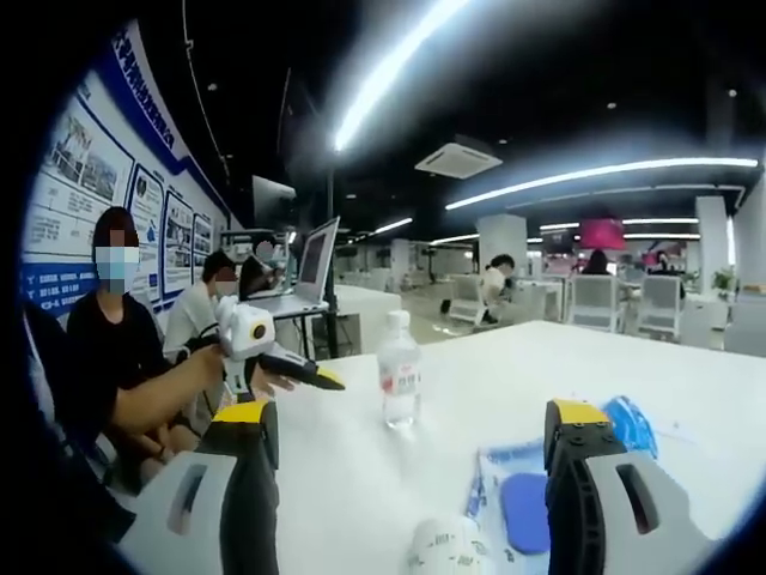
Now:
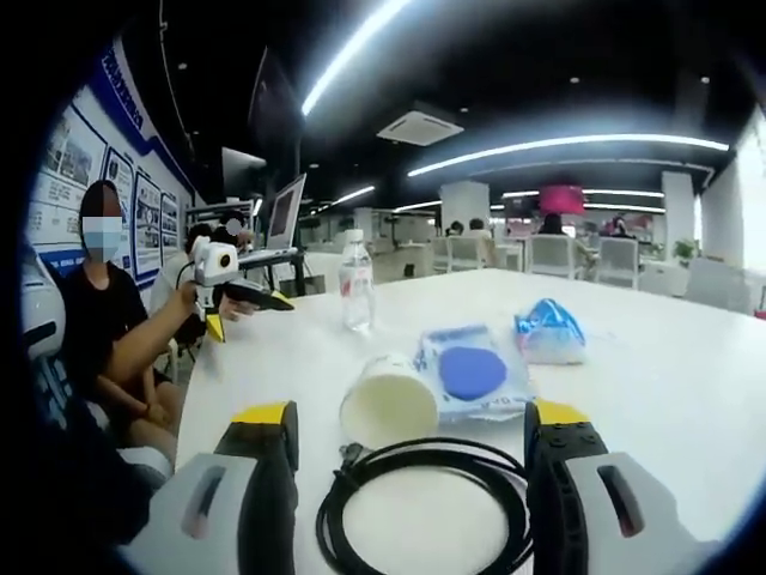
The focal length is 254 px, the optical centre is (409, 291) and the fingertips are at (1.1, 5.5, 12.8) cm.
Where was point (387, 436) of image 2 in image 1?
out of view
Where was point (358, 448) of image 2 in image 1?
out of view
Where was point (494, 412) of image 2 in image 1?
out of view
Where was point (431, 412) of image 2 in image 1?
out of view
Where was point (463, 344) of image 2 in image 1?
[529, 468]
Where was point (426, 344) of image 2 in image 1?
[485, 466]
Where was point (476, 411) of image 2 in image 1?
out of view
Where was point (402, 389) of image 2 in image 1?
out of view
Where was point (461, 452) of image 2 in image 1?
out of view
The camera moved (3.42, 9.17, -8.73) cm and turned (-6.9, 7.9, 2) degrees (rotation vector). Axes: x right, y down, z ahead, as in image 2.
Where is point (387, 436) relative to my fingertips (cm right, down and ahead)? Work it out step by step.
In image 1: out of view, so can't triangulate
Depth by eye ≈ 16.8 cm
Right of the camera ≈ -1.7 cm
Down from the camera ≈ 10.9 cm
From the fingertips = (right, down, depth) - fingertips = (-1.7, 10.9, 16.8) - (1.1, 5.5, 12.8) = (-2.8, 5.4, 4.0) cm
Between the fingers? no
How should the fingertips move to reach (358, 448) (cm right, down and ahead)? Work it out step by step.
In image 1: out of view, so can't triangulate
Depth by eye ≈ 16.8 cm
Right of the camera ≈ -4.0 cm
Down from the camera ≈ 12.3 cm
From the fingertips = (right, down, depth) - fingertips = (-4.0, 12.3, 16.8) - (1.1, 5.5, 12.8) = (-5.1, 6.8, 4.0) cm
Between the fingers? no
